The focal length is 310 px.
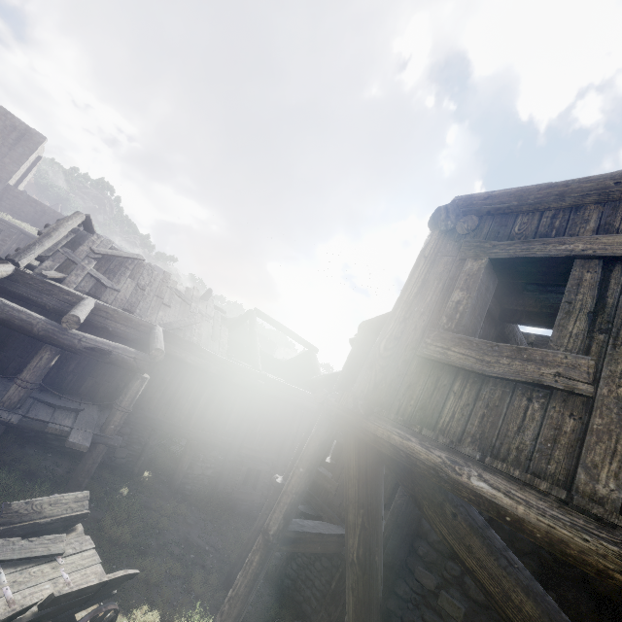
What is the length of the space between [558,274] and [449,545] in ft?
8.92

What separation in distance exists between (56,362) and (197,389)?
14.8ft

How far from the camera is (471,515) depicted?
2750 mm

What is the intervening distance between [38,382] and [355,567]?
28.3ft

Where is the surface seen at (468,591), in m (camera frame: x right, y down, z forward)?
(1.86, 3.31, 3.67)

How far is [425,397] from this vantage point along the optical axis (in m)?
2.94

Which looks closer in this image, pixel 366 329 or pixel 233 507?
pixel 366 329

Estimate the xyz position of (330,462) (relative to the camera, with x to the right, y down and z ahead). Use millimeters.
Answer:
(653, 4950, 10188)

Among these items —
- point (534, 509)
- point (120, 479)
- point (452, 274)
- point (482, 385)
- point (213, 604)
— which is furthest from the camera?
point (120, 479)

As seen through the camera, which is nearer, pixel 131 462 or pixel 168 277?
pixel 131 462

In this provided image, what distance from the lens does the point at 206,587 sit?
7.96 m

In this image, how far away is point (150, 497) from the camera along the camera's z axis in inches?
408

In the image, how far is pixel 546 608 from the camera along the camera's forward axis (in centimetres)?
235

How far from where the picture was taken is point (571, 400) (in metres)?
2.24

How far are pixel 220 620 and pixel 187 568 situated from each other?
3659 mm

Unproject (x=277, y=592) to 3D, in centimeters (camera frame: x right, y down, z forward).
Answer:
(-104, 875, 967)

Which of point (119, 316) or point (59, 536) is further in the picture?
point (119, 316)

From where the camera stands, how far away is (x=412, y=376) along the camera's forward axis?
124 inches

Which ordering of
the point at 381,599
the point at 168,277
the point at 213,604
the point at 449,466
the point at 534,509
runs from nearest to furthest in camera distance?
the point at 534,509 < the point at 449,466 < the point at 381,599 < the point at 213,604 < the point at 168,277

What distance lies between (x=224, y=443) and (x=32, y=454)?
591 cm

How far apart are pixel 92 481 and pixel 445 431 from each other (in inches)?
439

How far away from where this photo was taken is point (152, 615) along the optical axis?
638 centimetres

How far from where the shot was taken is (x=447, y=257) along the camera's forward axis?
365 cm
